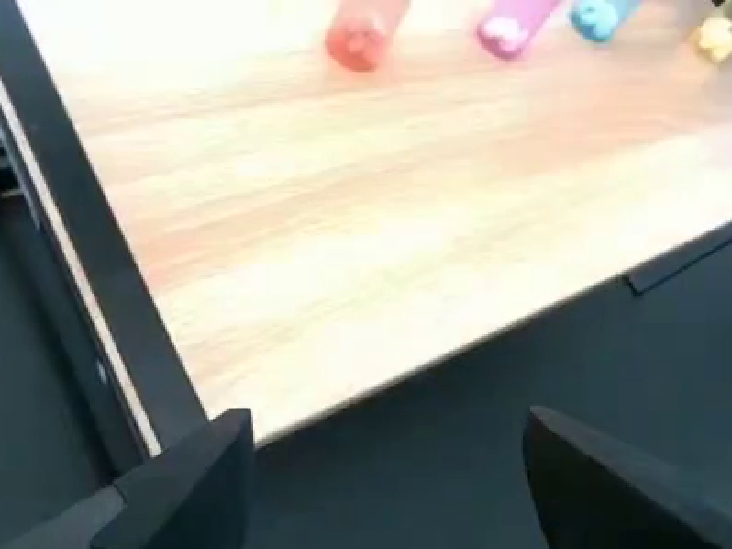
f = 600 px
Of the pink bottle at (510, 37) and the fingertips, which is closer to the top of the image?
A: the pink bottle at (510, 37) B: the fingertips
A
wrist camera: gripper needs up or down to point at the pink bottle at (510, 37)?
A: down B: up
B
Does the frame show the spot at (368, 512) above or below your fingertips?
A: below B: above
A
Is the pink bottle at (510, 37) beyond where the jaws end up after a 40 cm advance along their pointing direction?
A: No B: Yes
A
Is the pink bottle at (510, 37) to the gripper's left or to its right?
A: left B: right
B
